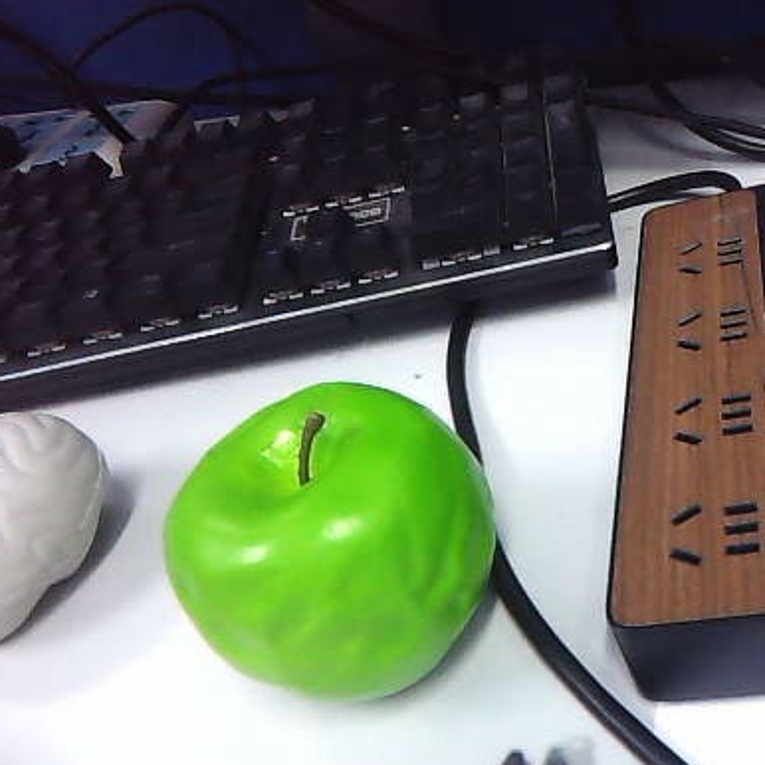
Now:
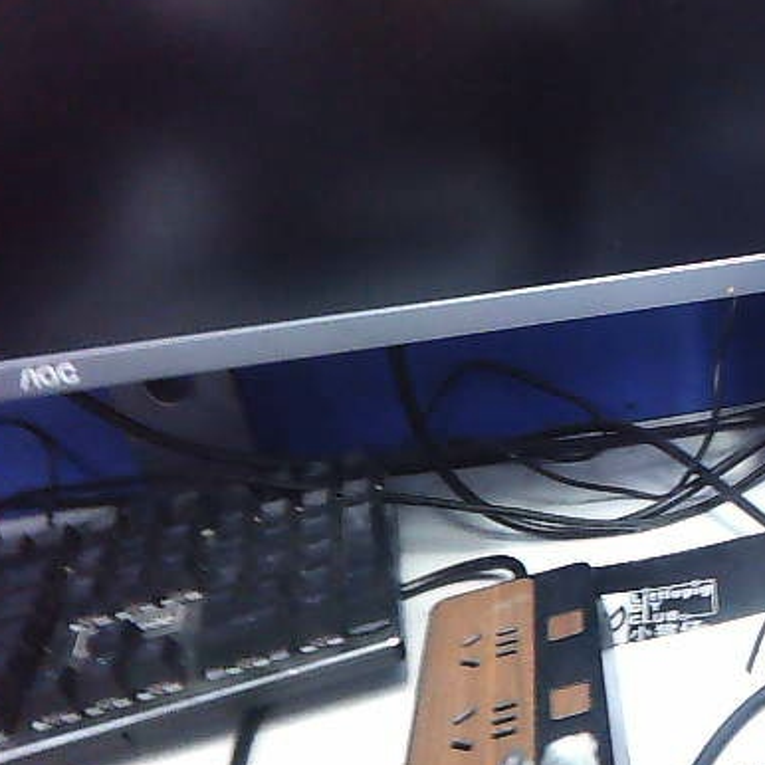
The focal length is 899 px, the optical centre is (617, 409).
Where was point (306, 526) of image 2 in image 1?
[508, 122]
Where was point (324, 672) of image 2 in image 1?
[535, 272]
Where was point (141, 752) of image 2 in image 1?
[361, 335]
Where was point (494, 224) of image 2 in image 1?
out of view
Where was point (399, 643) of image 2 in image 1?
[610, 249]
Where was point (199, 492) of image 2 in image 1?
[394, 82]
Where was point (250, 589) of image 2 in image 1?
[457, 183]
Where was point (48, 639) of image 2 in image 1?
[263, 223]
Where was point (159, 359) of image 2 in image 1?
out of view
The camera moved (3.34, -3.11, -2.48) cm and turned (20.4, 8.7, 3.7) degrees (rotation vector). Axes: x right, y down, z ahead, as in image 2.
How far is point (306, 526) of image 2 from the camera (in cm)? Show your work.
In image 1: (508, 122)
Lens distortion: small
With the camera's turn undone = (508, 122) rotated by (-20.4, -8.7, -3.7) degrees = (365, 460)
Shift in y = 460 - 526 = -66 px
Pixels from centre = 460 - 409 = 51 px
Depth = (focal length * move down - pixels from centre * move ahead) / shift = (899 * (-3.11) - 51 * (-2.48)) / (-66) = (-2795.89 - (-126.48)) / (-66) = -2669.41 / (-66) = 40.4 cm
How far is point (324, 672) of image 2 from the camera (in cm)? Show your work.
In image 1: (535, 272)
Lens distortion: small
With the camera's turn undone = (535, 272) rotated by (-20.4, -8.7, -3.7) degrees = (393, 607)
Shift in x = 393 - 324 = 69 px
Pixels from centre = 393 - 617 = -224 px
Depth = (focal length * move right - pixels from centre * move ahead) / shift = (899 * 3.34 - (-224) * (-2.48)) / 69 = (3002.66 - 555.52) / 69 = 2447.14 / 69 = 35.5 cm
